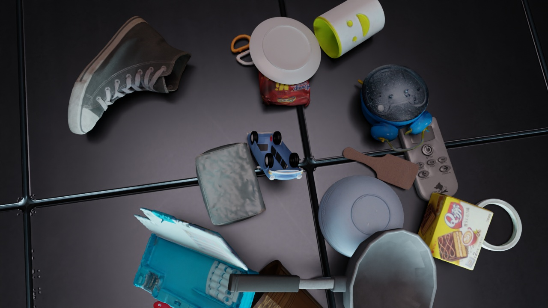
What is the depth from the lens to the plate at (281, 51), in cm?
71.0
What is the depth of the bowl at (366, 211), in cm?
67.1
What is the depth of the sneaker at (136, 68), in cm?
68.8
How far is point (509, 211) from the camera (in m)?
0.704
